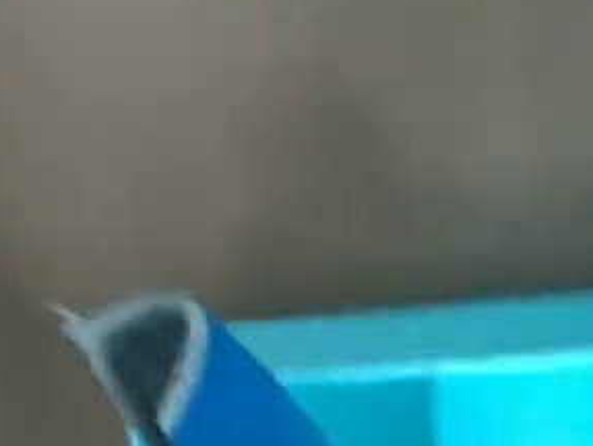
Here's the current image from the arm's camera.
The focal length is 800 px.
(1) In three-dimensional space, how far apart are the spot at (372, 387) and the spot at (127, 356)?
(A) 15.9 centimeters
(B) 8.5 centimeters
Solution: A
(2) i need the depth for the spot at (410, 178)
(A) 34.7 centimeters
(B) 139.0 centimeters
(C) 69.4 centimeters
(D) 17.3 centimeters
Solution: A
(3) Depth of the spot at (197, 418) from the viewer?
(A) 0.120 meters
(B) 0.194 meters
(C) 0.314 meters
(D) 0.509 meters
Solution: B
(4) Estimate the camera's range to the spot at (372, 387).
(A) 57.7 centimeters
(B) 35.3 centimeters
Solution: B
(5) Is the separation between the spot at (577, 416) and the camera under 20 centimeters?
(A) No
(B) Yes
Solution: A
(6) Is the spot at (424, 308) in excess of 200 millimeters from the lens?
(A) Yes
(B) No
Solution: A
